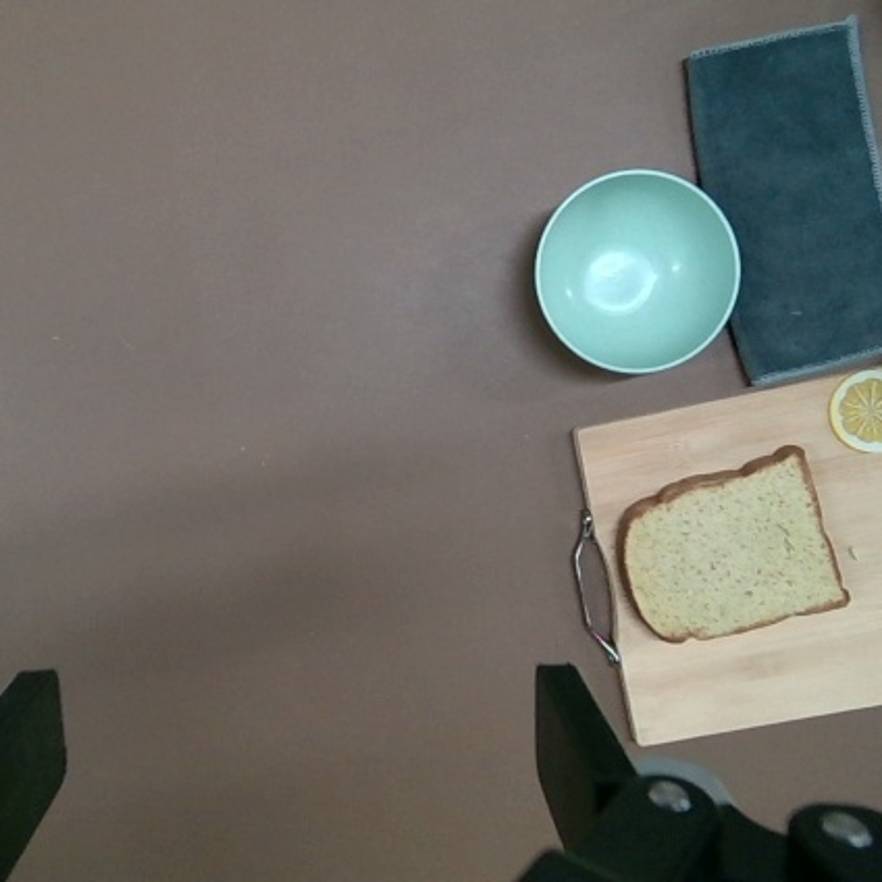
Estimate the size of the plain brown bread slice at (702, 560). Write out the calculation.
Real size ~ 14.1 cm
Edges: (625, 584), (822, 524)
Size in the image = sqrt((822 - 625)**2 + (584 - 524)**2) = 206 px
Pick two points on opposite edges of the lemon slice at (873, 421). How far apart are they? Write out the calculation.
Real size ~ 5.7 cm
Edges: (873, 371), (873, 452)
Size in the image = 452 - 371 = 81 px
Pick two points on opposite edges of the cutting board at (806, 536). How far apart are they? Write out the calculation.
Real size ~ 23.5 cm
Edges: (780, 387), (836, 709)
Size in the image = sqrt((836 - 780)**2 + (709 - 387)**2) = 327 px
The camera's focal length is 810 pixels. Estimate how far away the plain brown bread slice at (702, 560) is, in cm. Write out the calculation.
Depth = focal length * real size / size in the image = 810 * 14.1 / 206 = 55.4 cm
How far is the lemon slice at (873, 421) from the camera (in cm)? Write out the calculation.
Depth = focal length * real size / size in the image = 810 * 5.7 / 81 = 57.0 cm
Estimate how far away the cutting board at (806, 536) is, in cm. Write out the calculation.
Depth = focal length * real size / size in the image = 810 * 23.5 / 327 = 58.2 cm
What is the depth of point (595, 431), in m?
0.575
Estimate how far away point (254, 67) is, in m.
0.587
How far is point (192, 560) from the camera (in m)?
0.604
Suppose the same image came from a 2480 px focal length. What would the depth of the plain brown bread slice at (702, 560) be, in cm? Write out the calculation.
Depth = focal length * real size / size in the image = 2480 * 14.1 / 206 = 169.7 cm
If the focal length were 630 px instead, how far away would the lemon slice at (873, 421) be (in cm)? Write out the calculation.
Depth = focal length * real size / size in the image = 630 * 5.7 / 81 = 44.3 cm
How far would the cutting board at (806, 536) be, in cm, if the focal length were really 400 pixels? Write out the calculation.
Depth = focal length * real size / size in the image = 400 * 23.5 / 327 = 28.7 cm
